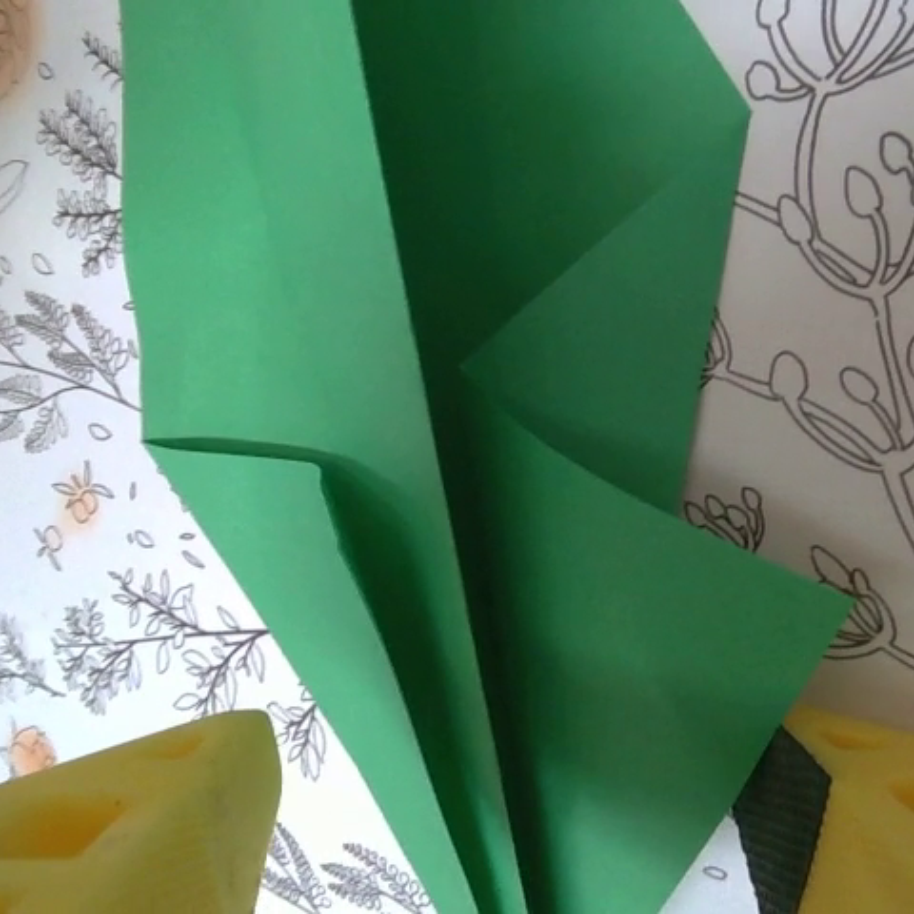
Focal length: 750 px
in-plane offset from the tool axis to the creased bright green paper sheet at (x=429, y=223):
left: 0.011m, then up: 0.058m
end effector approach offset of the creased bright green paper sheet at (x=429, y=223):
0.035m
